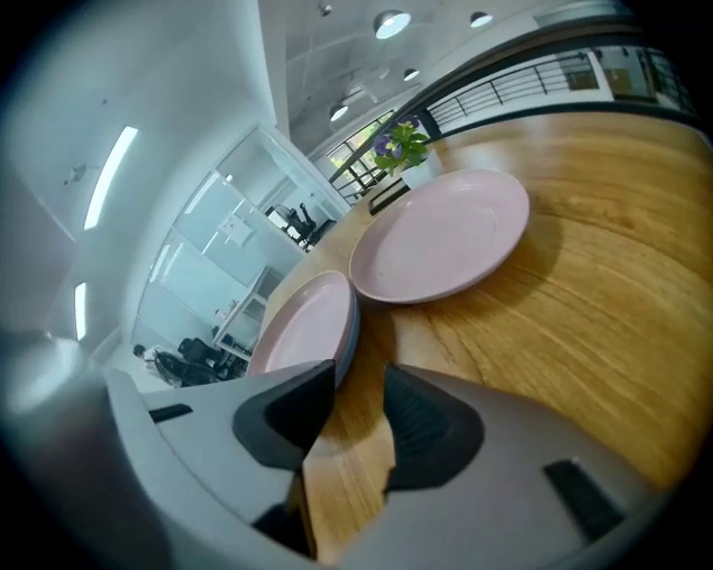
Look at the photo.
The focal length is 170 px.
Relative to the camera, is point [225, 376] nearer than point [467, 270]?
no
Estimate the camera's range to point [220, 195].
1.88 m
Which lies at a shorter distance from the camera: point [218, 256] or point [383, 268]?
point [383, 268]
